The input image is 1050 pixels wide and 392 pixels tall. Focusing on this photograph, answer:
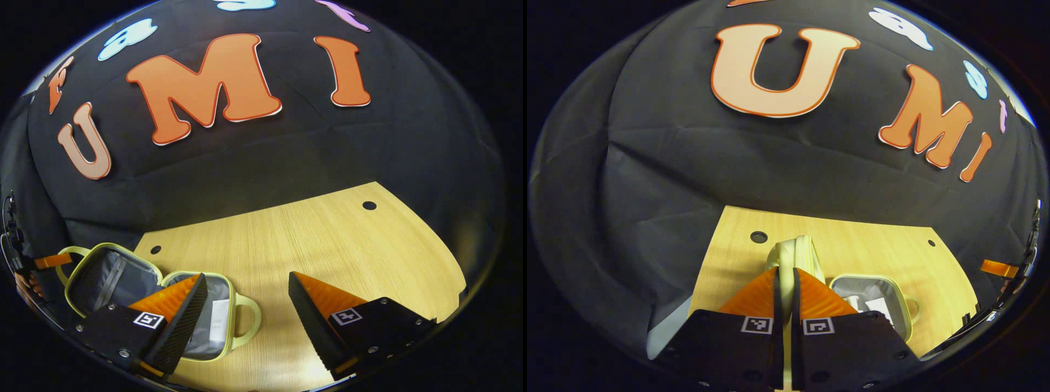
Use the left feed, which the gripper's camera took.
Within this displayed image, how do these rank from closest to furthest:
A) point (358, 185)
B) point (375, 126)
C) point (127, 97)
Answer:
point (127, 97), point (375, 126), point (358, 185)

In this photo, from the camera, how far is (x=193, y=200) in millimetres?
549

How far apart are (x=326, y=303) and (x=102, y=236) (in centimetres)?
88.5

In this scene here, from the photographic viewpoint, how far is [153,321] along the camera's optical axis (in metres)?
0.05

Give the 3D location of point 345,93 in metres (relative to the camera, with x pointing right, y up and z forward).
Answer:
(0.247, 0.325, 0.369)

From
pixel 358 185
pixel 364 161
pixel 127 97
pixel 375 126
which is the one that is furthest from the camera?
pixel 358 185

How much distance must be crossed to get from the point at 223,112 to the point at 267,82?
141 millimetres

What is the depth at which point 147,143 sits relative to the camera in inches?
15.17

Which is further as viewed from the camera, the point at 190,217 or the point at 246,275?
the point at 190,217

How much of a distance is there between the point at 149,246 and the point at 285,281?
1.818 ft

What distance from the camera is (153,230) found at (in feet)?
2.06

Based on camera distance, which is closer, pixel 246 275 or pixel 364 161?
pixel 246 275

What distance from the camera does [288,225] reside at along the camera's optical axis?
554 millimetres

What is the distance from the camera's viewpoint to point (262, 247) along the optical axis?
498mm

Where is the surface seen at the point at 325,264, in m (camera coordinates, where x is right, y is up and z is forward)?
(0.169, -0.197, 0.397)

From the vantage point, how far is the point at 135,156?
15.72 inches

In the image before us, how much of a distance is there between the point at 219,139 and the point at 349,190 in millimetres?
527

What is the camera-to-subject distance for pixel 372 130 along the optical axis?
0.45 metres

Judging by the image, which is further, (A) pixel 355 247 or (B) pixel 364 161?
(B) pixel 364 161

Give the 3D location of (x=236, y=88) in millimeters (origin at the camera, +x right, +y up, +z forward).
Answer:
(-50, 288, 335)

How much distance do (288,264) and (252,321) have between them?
0.634ft

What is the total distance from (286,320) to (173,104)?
2.049 feet

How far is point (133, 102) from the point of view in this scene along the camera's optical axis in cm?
29.9
